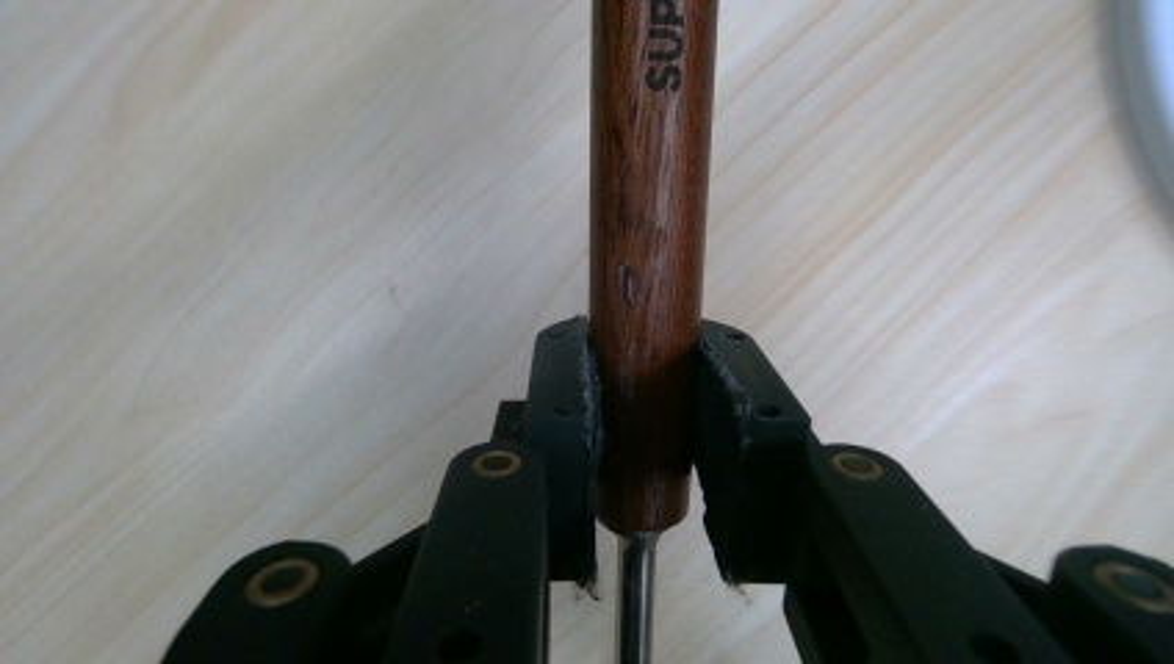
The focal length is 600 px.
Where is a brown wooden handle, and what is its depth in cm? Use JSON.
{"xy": [654, 48], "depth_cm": 8.1}
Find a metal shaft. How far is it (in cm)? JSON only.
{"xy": [638, 546], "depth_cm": 10.2}
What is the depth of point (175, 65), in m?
0.169
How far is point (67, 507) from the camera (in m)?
0.157
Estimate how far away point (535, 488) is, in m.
0.068
